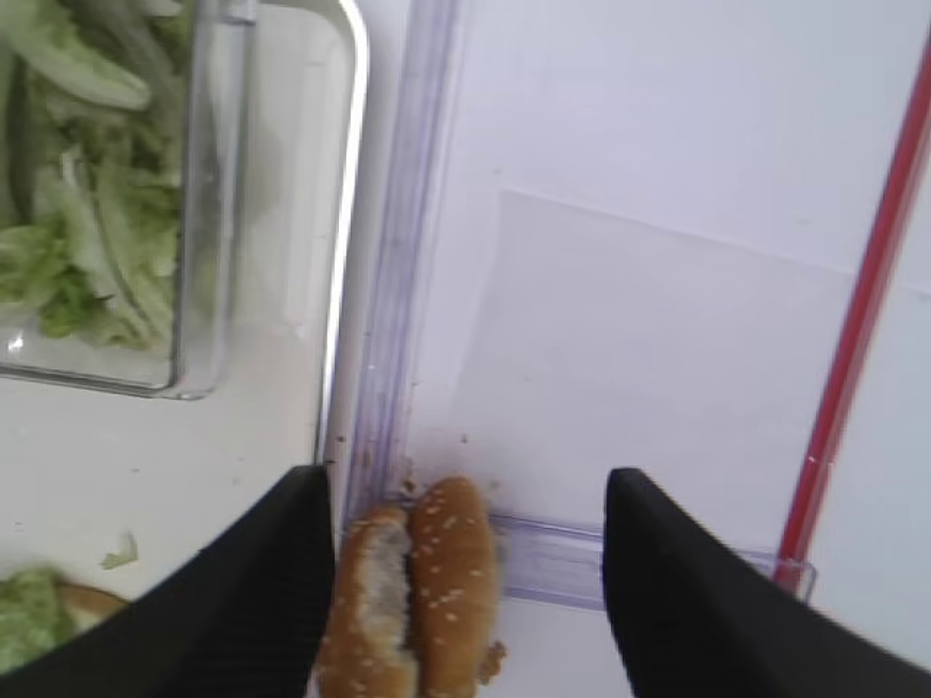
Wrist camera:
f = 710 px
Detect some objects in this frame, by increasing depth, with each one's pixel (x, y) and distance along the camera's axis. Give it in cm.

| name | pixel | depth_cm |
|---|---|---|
| brown bread roll | [364, 653] | 20.0 |
| green lettuce | [42, 32] | 20.9 |
| green lettuce | [8, 61] | 21.2 |
| brown bread roll | [454, 570] | 21.4 |
| green lettuce | [136, 226] | 23.2 |
| green lettuce | [89, 245] | 23.8 |
| green lettuce | [34, 259] | 23.9 |
| green lettuce | [72, 306] | 24.7 |
| clear plastic tray | [617, 233] | 25.5 |
| clear plastic container | [188, 365] | 27.2 |
| green lettuce | [34, 621] | 27.9 |
| white tray | [115, 493] | 29.0 |
| brown bread roll | [86, 607] | 29.3 |

